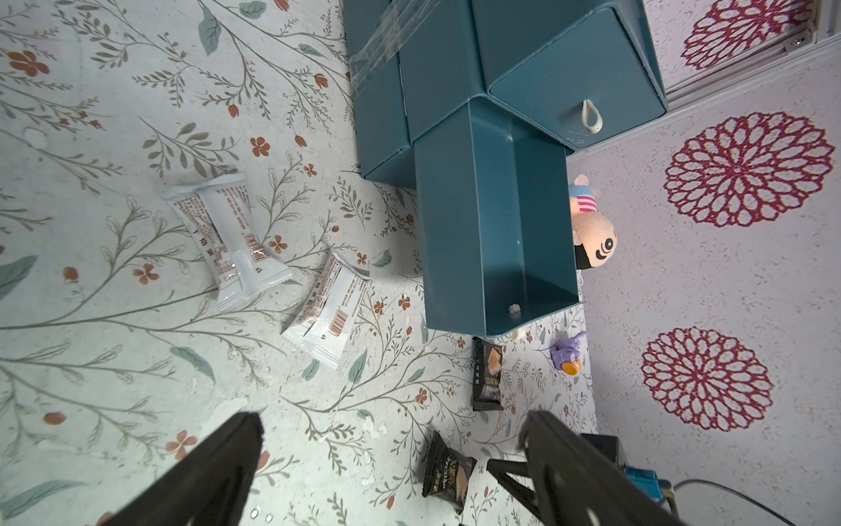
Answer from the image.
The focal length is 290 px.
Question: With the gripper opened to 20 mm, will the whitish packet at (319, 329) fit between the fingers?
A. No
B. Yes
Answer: A

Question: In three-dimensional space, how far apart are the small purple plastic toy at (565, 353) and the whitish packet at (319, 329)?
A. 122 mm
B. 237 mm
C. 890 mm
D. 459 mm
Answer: D

